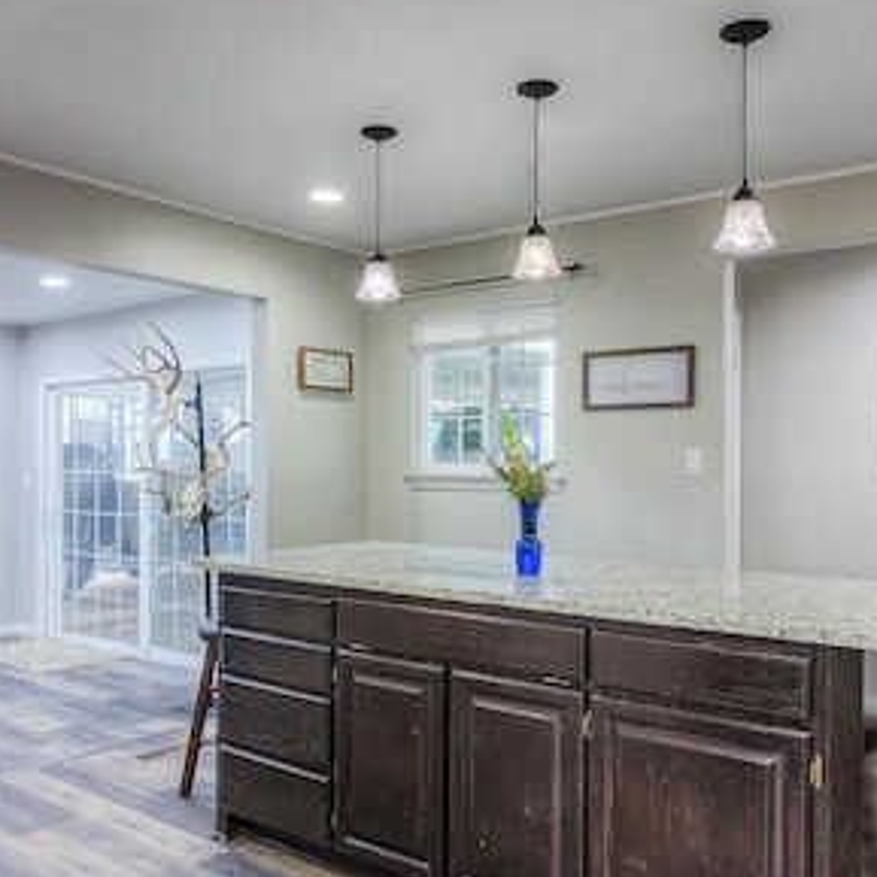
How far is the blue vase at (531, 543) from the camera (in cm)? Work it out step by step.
Edges: (529, 497), (528, 578)
Actual size ≈ 24.8 cm
Size in pixels = √((529 - 528)² + (578 - 497)²) = 81 px
Focal length ≈ 970 px
Depth = focal length × actual size / size in pixels = 970 × 24.8 / 81 = 297.0 cm
